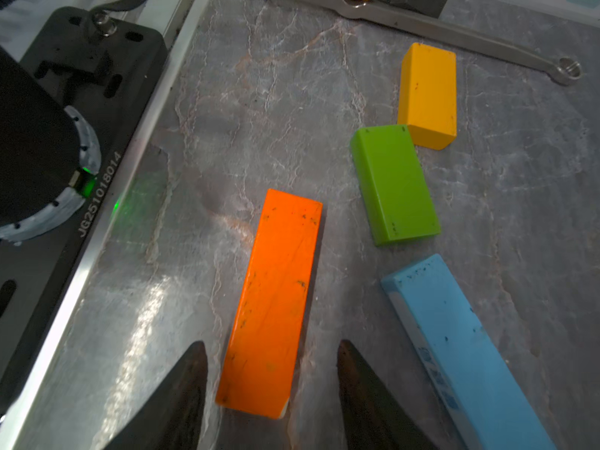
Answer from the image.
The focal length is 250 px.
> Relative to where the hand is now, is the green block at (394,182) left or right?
That's right.
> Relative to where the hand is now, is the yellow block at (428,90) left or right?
That's right.
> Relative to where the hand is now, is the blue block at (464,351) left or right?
That's right.
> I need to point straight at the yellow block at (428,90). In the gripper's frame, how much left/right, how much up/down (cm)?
Move 9.2cm right and 8.4cm up.
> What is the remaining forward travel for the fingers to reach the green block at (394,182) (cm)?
Roughly 6.4cm ahead of the tips.
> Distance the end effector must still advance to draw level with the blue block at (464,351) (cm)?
About 1.4cm.
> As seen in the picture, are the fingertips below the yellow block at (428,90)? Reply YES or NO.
YES.
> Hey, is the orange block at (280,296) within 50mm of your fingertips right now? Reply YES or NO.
YES
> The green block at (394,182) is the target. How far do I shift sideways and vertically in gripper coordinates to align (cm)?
Shift 6.3cm right and 4.5cm up.
